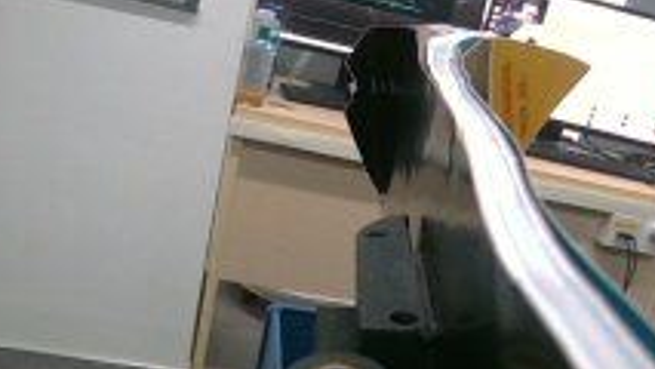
### Find the distance between the spot at pixel [299, 87] and the camera.
approximately 5.9 ft

### Compute the norm of the vector from the spot at pixel [450, 1] to the spot at pixel [299, 87].
approximately 1.5 ft

### What is the true 3D distance from the spot at pixel [164, 269] to the spot at pixel [109, 253]?
approximately 0.4 ft

### How far back from the lens is the spot at pixel [109, 253]?
approximately 5.0 ft

### the spot at pixel [44, 158] or the spot at pixel [450, 1] nearer to camera
the spot at pixel [44, 158]

### The spot at pixel [164, 269] — depth?
approximately 5.0 ft

### what depth is the spot at pixel [155, 81] at
approximately 4.6 ft

